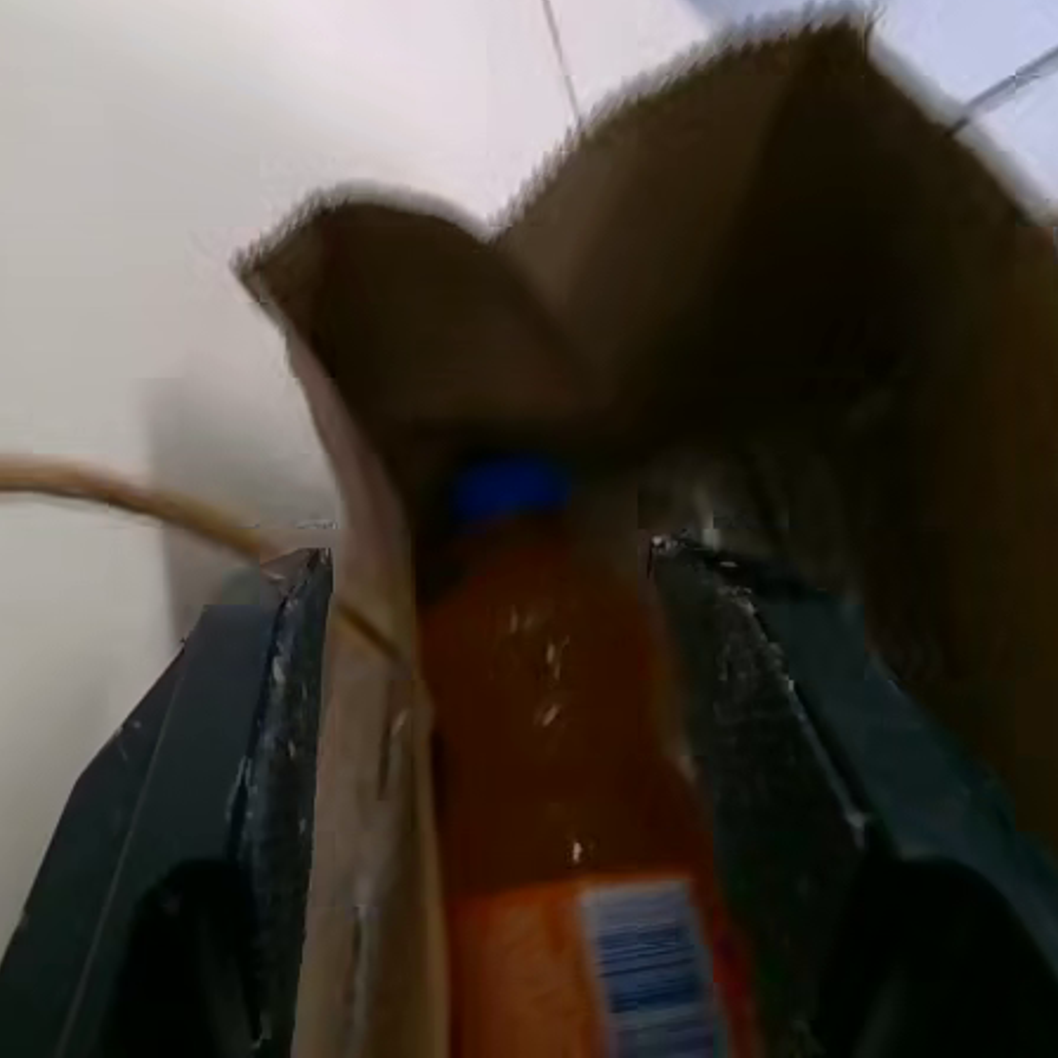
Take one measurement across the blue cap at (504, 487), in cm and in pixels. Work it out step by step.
Actual span ≈ 2.3 cm
Opposite edges: (452, 497), (568, 477)
Span in pixels = √((568 − 452)² + (497 − 477)²) = 118 px
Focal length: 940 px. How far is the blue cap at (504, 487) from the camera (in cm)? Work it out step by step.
Depth = focal length × actual span / span in pixels = 940 × 2.3 / 118 = 18.3 cm
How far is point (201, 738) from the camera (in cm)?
6.7
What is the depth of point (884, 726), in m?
0.064
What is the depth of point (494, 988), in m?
0.130
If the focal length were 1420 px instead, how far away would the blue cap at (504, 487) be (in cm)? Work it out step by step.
Depth = focal length × actual span / span in pixels = 1420 × 2.3 / 118 = 27.7 cm
